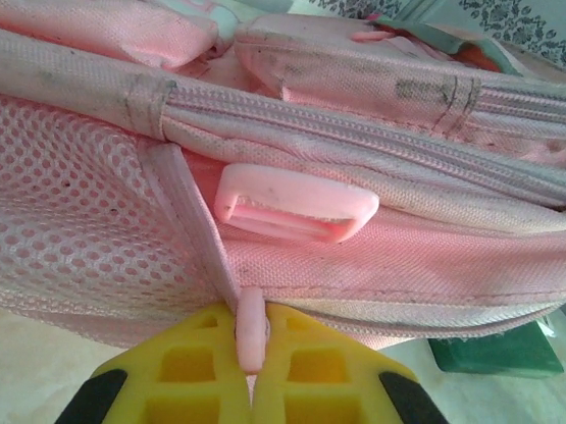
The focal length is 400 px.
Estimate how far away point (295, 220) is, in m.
0.090
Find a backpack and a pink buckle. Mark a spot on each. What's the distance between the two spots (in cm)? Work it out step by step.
Backpack: at (148, 156), depth ≈ 9.3 cm
Pink buckle: at (266, 200), depth ≈ 8.5 cm
Offset in the image plane ≈ 2.9 cm
Depth offset = 9.3 - 8.5 = 0.8 cm
Straight-line distance = sqrt(offset in the image plane^2 + depth offset^2) = sqrt(2.9^2 + 0.8^2) = 3.0 cm
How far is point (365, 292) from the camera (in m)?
0.093
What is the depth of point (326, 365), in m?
0.072
